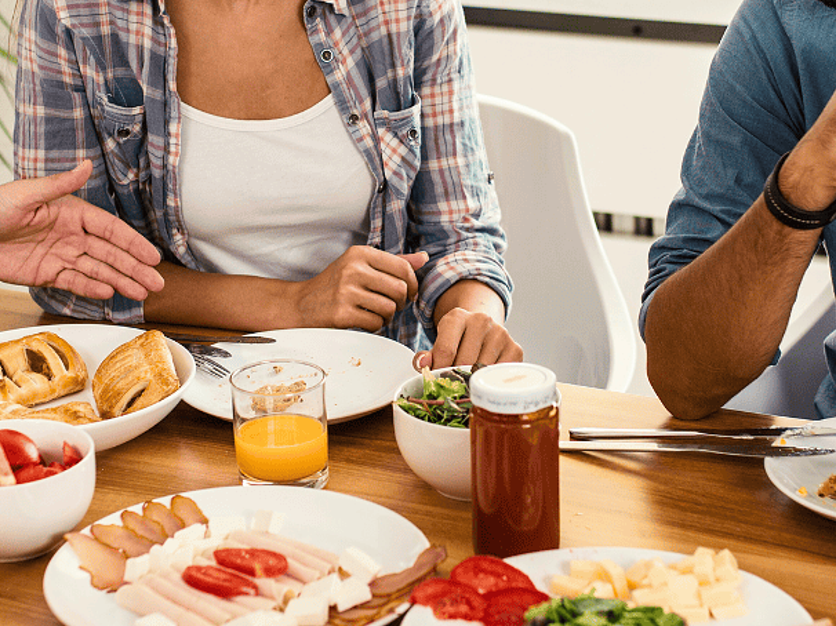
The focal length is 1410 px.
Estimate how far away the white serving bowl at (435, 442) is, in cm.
120.9
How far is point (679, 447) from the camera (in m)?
1.29
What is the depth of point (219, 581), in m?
1.05
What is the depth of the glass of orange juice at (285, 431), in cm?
123.8
